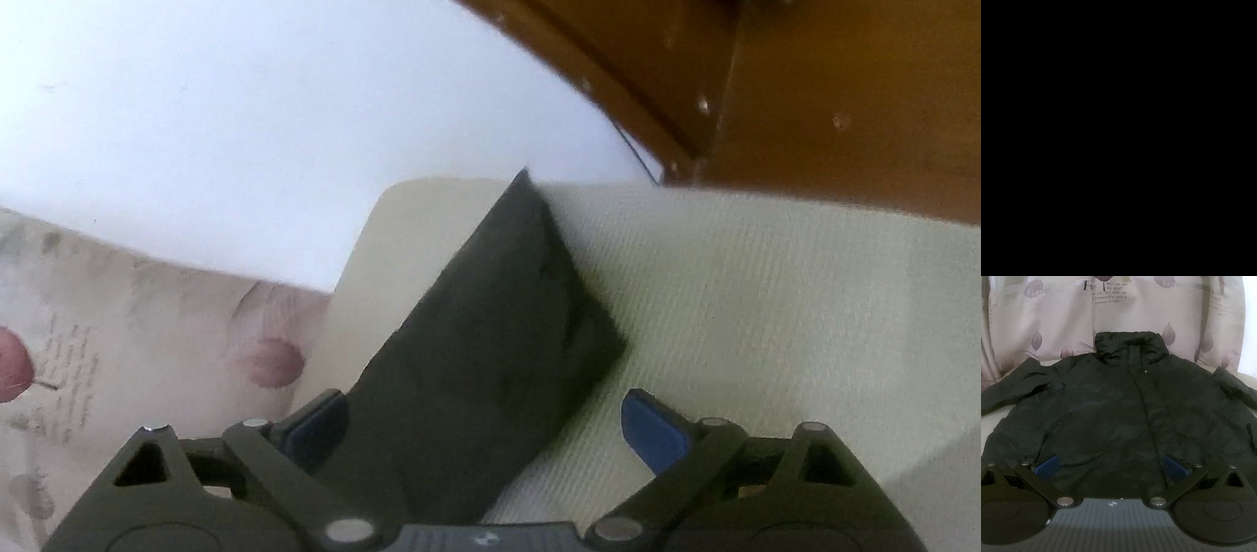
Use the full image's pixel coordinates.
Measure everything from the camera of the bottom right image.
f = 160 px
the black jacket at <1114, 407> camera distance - 296 mm.
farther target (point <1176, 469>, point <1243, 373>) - Point <1243, 373>.
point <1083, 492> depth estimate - 167 mm.
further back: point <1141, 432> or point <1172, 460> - Point <1141, 432>.
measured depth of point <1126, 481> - 181 mm.
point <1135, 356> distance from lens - 484 mm.
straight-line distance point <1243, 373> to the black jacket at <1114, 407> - 673 mm.
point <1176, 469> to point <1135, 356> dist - 444 mm.
